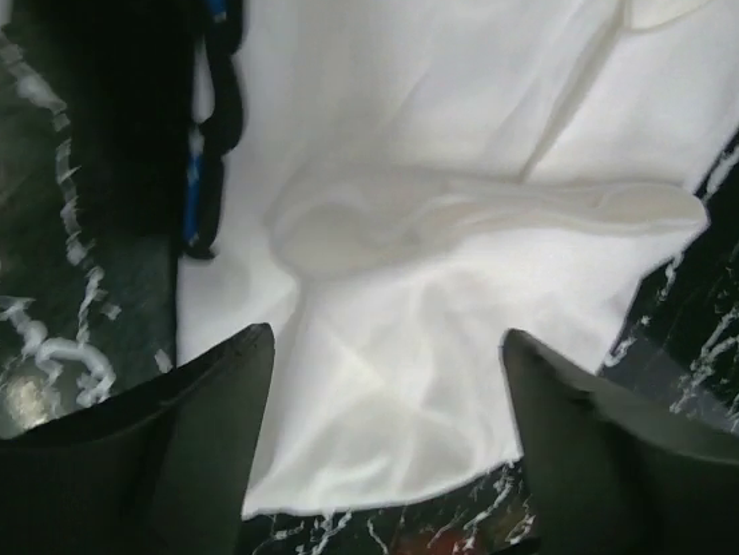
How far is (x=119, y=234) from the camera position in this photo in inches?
5.90

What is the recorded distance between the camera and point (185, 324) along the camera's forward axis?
16.7cm

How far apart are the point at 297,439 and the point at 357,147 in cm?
11.4

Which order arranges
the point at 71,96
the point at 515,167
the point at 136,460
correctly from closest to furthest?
the point at 136,460
the point at 71,96
the point at 515,167

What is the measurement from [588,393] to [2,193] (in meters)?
0.144

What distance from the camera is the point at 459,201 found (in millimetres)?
176

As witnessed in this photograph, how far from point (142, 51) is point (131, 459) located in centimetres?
9.6

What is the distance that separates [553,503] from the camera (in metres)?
0.109

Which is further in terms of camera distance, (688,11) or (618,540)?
(688,11)

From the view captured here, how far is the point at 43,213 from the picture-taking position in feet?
0.455

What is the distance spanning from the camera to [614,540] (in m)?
0.082

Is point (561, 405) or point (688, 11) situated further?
point (688, 11)

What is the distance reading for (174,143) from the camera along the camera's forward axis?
0.141 meters

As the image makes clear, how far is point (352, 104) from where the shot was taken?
0.148 m

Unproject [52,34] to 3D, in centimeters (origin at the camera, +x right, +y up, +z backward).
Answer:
(-7.0, 5.4, -11.7)

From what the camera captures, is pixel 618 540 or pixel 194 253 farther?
pixel 194 253

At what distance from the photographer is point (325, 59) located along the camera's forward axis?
0.137 meters

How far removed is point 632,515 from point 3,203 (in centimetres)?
15.3

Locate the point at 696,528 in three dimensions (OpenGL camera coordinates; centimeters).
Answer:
(3.9, -3.0, -6.0)

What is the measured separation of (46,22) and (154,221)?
2.14 inches

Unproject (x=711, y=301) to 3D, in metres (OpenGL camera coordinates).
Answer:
(0.224, -0.016, -0.329)

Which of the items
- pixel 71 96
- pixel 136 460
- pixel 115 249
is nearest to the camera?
pixel 136 460

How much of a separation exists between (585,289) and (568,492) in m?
0.130
